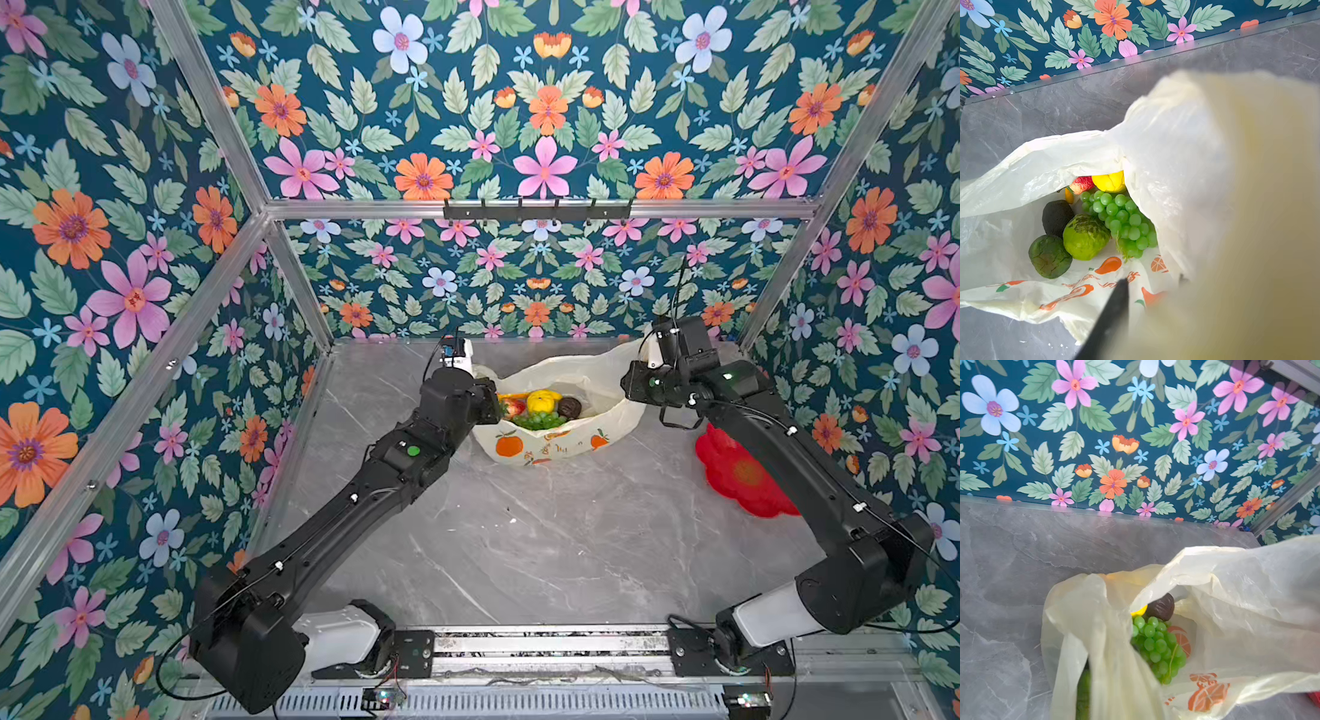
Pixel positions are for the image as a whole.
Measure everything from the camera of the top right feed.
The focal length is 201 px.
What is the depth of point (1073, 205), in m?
0.400
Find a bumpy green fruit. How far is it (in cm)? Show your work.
Location: (1084, 237)
Opposite edges: (1069, 221), (1099, 252)
Span in pixels = sqrt((1099 - 1069)^2 + (252 - 221)^2) = 43 px
True span: about 6.6 cm
Depth = focal length * true span / span in pixels = 201 * 6.6 / 43 = 30.9 cm
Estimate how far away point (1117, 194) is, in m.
0.313
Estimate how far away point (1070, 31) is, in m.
0.405
